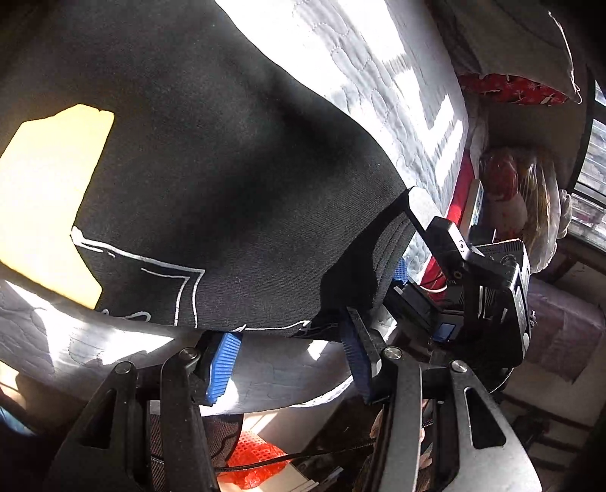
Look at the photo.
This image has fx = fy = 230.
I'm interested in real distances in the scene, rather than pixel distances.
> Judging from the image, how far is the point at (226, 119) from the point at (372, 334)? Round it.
0.10 metres
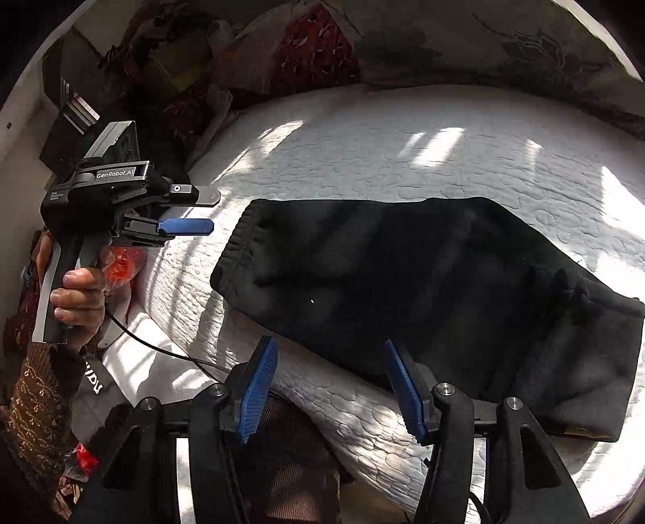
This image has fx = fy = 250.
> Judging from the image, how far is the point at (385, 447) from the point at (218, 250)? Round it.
0.29 metres
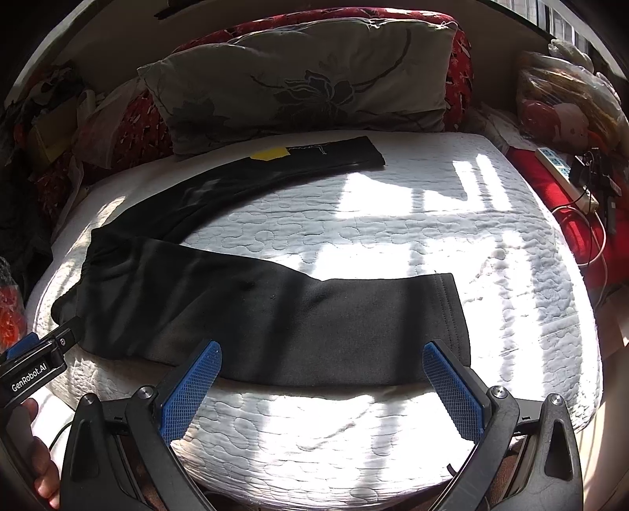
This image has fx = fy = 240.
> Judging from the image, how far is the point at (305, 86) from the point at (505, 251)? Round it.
0.42 metres
